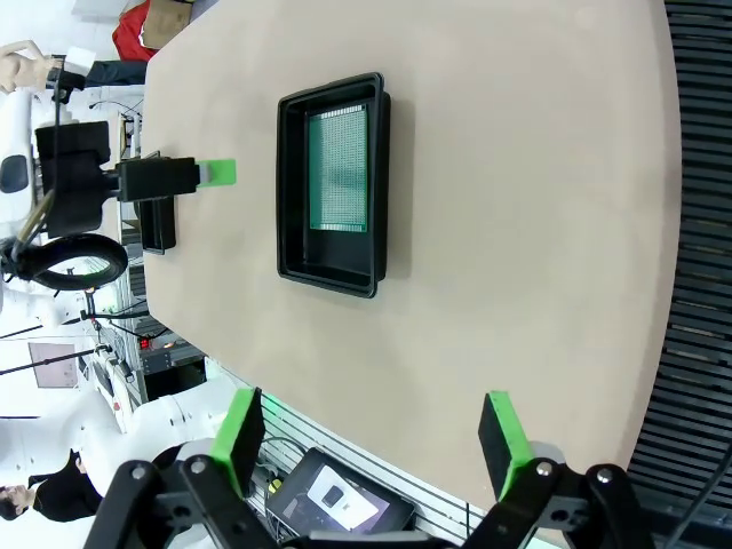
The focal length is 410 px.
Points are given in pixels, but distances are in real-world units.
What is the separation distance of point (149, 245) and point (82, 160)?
1.793 feet

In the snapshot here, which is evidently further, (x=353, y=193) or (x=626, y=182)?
(x=353, y=193)

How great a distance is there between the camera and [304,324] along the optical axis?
46.3 centimetres

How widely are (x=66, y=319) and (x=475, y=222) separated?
192.7 centimetres

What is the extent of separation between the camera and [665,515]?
0.189m

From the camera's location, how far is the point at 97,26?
97.10 inches

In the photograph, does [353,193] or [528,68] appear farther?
[353,193]

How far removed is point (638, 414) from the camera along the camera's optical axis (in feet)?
0.758

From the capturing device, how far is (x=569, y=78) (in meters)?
0.232

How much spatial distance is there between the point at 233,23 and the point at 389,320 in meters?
0.479

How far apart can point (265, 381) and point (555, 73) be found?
1.624ft

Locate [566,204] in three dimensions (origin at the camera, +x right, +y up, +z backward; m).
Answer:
(0.137, 0.056, -0.252)

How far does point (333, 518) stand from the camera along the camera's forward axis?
0.602 meters

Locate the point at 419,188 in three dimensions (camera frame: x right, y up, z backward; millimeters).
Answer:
(44, 82, -332)

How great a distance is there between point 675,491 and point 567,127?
0.260m

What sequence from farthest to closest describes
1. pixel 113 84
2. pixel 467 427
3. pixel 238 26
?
pixel 113 84, pixel 238 26, pixel 467 427

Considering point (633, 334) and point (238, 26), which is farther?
point (238, 26)

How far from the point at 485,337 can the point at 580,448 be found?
0.384 feet

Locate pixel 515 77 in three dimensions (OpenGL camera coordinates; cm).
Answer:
(10.9, 15.3, -25.8)

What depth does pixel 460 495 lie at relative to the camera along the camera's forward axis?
34.7cm

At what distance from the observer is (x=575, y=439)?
265 millimetres

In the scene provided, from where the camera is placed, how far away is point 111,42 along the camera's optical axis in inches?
103.04

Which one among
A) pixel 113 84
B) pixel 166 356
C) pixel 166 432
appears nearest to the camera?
pixel 166 432
